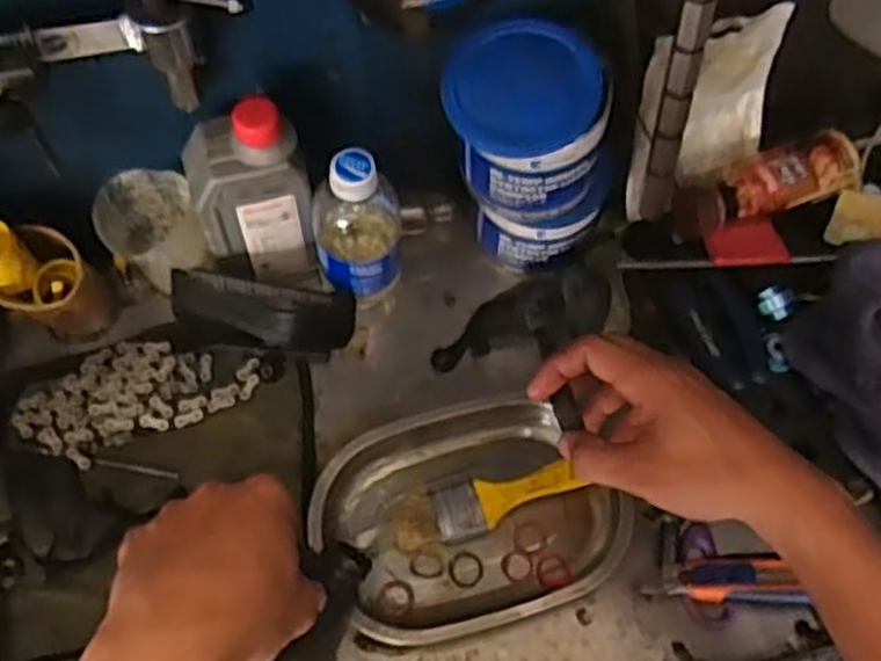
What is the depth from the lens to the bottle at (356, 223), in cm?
63.6
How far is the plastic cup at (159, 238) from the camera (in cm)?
65.4
